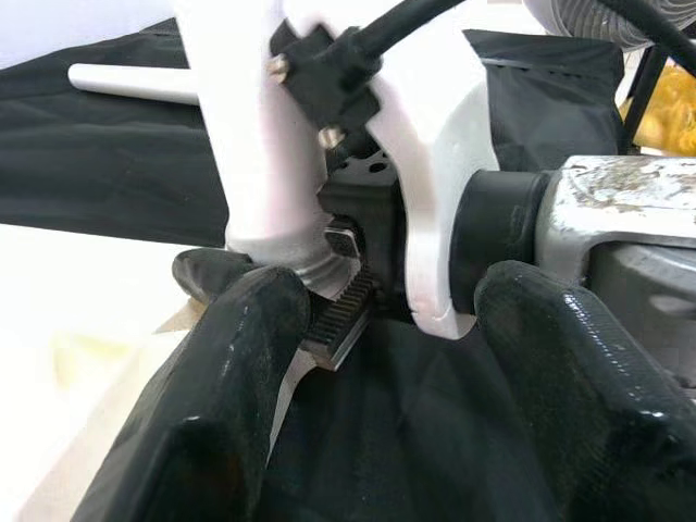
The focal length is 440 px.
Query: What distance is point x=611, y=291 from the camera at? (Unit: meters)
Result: 0.096 meters
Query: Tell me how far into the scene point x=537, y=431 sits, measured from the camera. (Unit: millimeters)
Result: 73 millimeters
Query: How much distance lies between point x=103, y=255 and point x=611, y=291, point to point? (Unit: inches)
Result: 8.1 inches
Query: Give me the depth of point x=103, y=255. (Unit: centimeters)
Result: 20.5 centimeters
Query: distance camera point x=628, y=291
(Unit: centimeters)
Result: 9.1 centimeters
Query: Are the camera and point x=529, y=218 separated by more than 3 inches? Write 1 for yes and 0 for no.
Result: 1
